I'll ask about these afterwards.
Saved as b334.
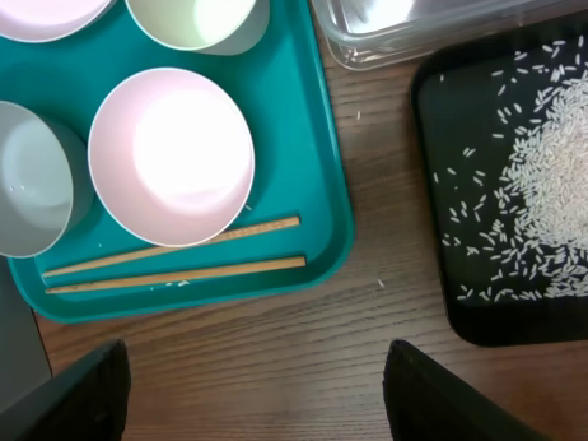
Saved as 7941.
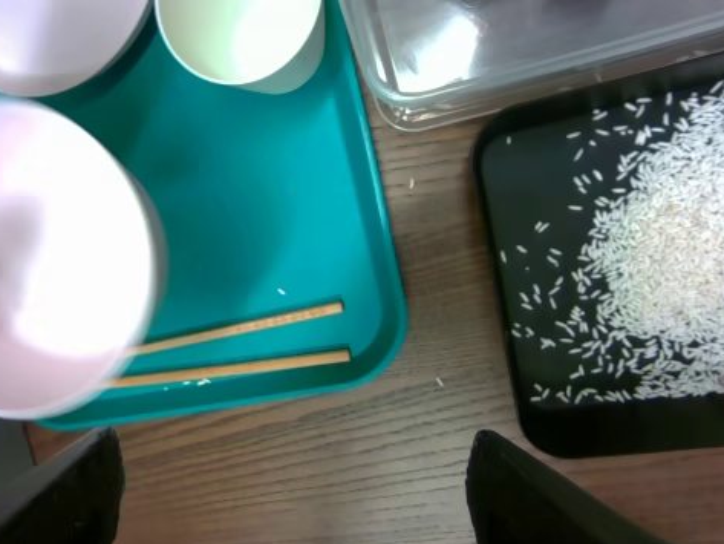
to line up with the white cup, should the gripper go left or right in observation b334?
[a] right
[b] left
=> b
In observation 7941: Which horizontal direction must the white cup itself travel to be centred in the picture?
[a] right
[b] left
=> a
